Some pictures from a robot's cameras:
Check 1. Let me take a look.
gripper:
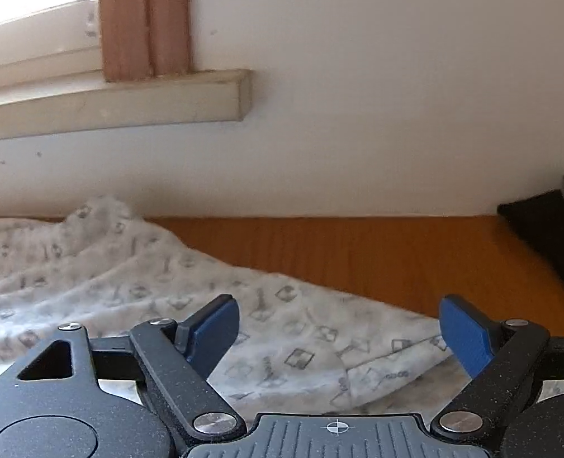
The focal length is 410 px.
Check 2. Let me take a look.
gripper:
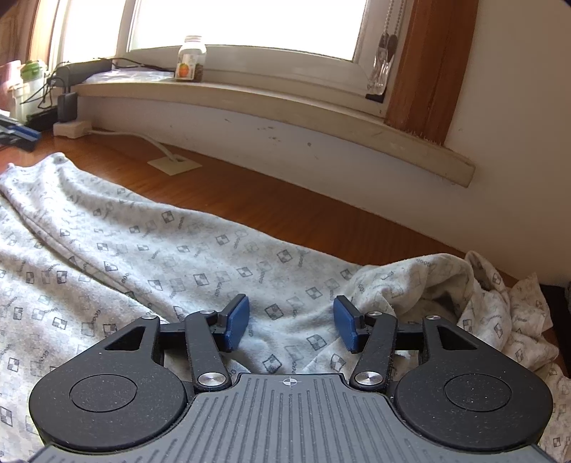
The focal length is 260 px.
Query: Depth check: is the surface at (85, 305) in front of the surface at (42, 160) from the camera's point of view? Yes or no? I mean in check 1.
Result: yes
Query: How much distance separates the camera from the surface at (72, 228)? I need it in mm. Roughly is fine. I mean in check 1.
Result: 261
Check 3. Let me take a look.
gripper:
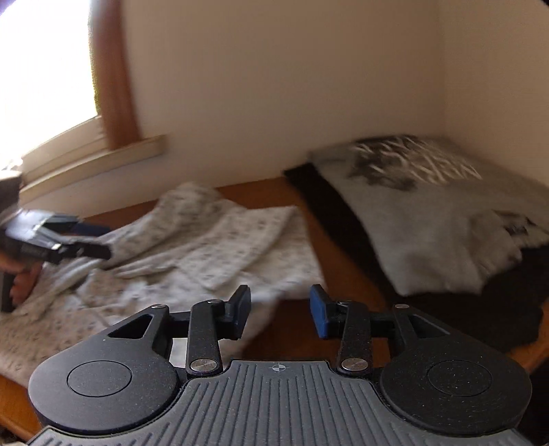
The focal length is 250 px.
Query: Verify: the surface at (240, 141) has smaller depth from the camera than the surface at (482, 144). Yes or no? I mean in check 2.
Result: no
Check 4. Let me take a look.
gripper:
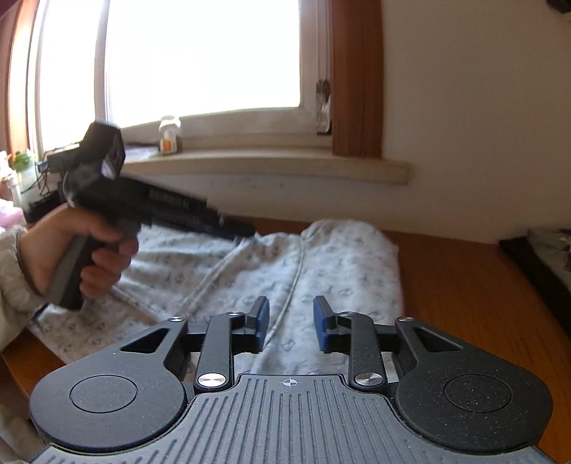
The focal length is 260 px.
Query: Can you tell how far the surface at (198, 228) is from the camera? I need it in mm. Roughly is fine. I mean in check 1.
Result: 297
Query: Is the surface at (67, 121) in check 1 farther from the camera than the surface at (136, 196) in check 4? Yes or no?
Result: yes
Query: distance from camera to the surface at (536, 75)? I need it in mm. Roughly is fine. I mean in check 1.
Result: 244
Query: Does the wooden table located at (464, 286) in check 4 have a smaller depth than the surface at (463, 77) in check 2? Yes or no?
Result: no
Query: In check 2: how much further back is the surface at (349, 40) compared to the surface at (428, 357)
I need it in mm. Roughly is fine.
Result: 243
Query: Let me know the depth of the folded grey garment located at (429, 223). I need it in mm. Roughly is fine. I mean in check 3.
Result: 190
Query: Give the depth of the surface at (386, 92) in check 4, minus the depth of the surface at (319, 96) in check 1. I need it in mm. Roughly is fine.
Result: 50
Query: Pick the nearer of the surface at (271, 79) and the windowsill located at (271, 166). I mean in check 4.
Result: windowsill located at (271, 166)
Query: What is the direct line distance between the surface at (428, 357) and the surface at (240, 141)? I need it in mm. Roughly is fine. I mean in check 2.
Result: 349
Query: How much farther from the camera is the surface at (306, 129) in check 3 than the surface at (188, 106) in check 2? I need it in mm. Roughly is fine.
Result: 68
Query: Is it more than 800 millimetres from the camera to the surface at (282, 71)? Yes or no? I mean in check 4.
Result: no
